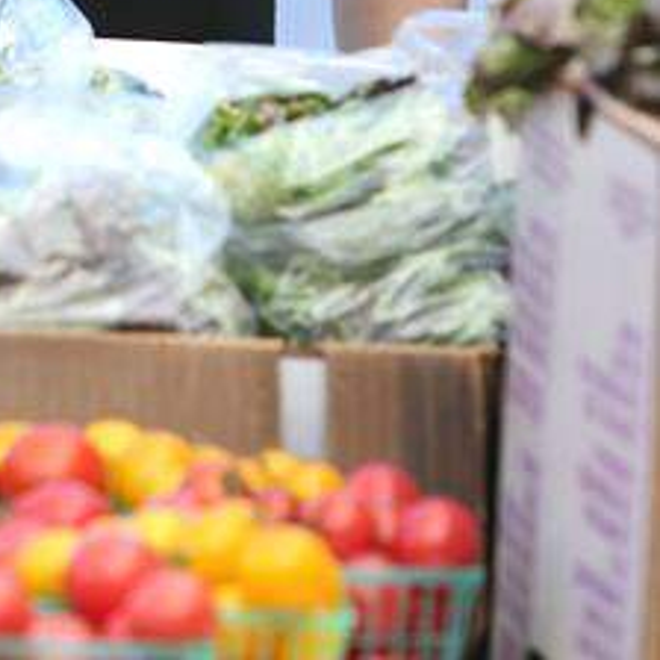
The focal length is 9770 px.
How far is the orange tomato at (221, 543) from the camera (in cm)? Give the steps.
Opposite edges: (235, 501), (200, 575)
Real size: about 2.9 cm
Size in the image = sqrt((235 - 200)^2 + (575 - 501)^2) = 82 px
Distance = focal length * real size / size in the image = 9770 * 2.9 / 82 = 345.5 cm
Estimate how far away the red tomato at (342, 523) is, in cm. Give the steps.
Opposite edges: (317, 499), (369, 554)
Real size: about 2.7 cm
Size in the image = sqrt((369 - 317)^2 + (554 - 499)^2) = 76 px
Distance = focal length * real size / size in the image = 9770 * 2.7 / 76 = 347.1 cm
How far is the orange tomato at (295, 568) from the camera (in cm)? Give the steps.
Opposite edges: (234, 576), (342, 576)
Real size: about 3.8 cm
Size in the image = 342 - 234 = 108 px
Distance = focal length * real size / size in the image = 9770 * 3.8 / 108 = 343.8 cm
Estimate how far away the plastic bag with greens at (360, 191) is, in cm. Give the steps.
Opposite edges: (218, 184), (511, 184)
Real size: about 10.8 cm
Size in the image = 511 - 218 = 293 px
Distance = focal length * real size / size in the image = 9770 * 10.8 / 293 = 360.1 cm
